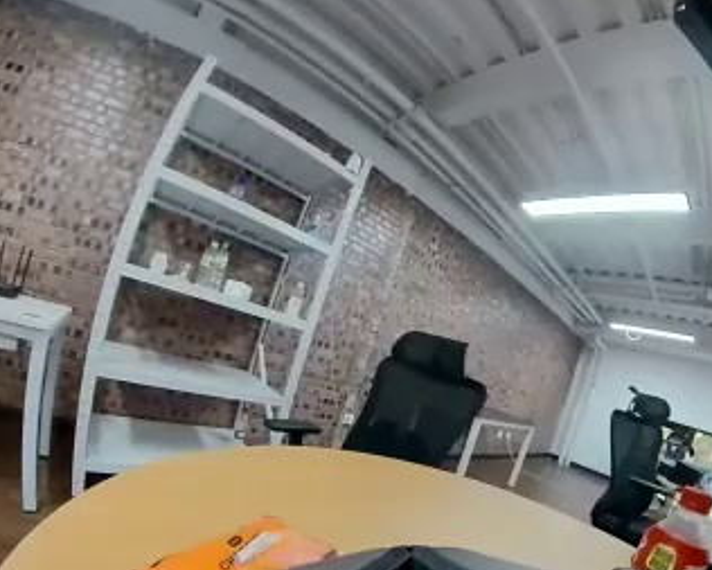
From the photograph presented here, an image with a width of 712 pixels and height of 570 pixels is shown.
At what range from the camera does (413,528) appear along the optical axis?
0.452 m

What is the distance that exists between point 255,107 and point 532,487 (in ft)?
14.035

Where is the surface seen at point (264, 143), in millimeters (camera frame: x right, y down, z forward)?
(-472, -737, 1785)

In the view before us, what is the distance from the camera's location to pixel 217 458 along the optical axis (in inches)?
21.39

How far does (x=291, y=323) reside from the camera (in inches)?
68.75

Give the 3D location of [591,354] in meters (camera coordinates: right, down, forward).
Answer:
(3.892, 1.009, 4.777)

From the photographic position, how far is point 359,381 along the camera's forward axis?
2679 mm

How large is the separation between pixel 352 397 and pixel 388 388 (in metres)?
1.415

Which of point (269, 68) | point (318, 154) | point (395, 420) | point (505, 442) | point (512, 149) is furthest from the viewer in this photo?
point (505, 442)

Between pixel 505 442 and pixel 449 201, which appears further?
pixel 505 442

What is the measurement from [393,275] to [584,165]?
6.005 feet

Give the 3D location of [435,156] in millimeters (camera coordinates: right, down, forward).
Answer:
(575, -986, 2558)

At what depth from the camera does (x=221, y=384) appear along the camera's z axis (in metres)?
1.628

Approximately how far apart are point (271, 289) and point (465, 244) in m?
1.989

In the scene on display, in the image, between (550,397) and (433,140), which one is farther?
(550,397)

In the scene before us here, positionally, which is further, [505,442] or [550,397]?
[550,397]

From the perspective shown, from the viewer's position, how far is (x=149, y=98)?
1.865 m

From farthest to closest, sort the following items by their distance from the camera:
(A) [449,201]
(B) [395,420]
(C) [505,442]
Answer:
(C) [505,442] → (A) [449,201] → (B) [395,420]

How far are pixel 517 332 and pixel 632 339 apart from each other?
198.3 cm

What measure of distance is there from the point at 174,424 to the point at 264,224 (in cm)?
130.7

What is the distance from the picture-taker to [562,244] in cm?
375.7

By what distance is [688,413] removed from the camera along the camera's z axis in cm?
329.2

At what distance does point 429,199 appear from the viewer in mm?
3002
